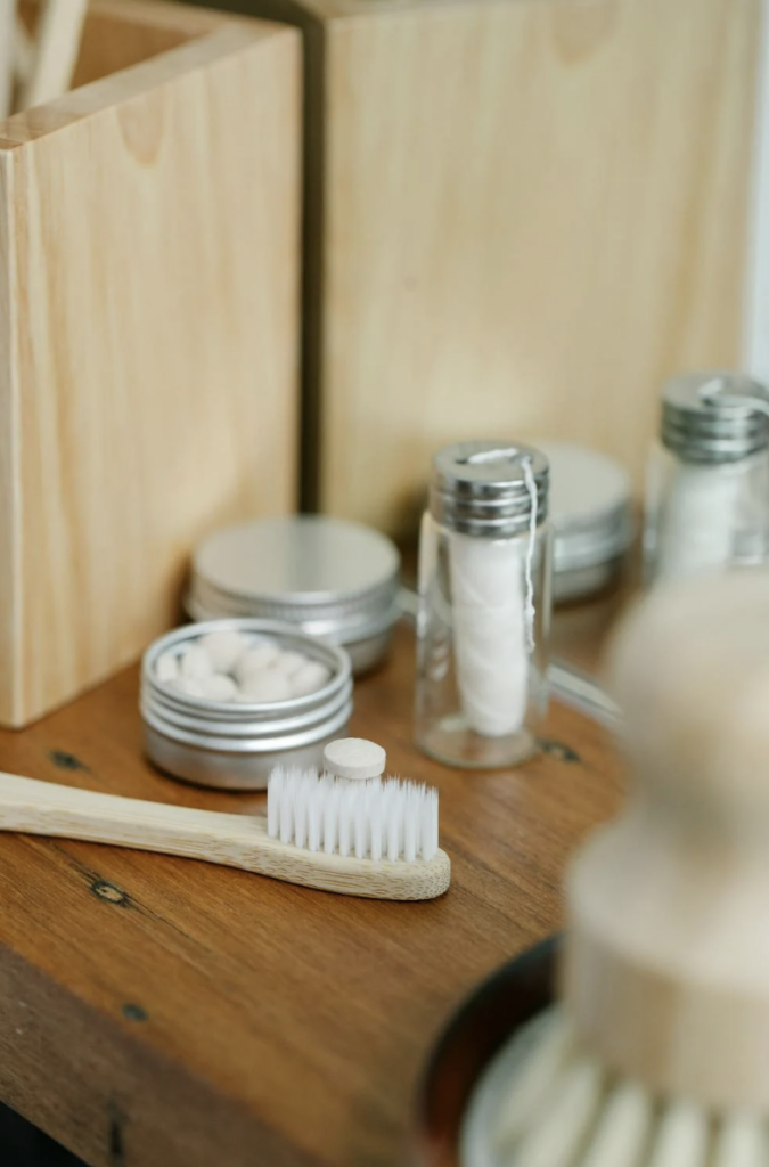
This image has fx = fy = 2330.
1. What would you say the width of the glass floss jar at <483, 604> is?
2.4 cm.
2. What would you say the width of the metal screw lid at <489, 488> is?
2.1 cm.
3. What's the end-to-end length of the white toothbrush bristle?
2.9 cm.
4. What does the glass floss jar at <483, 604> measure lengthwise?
6.0 cm.
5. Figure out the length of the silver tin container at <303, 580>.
4.1 cm.
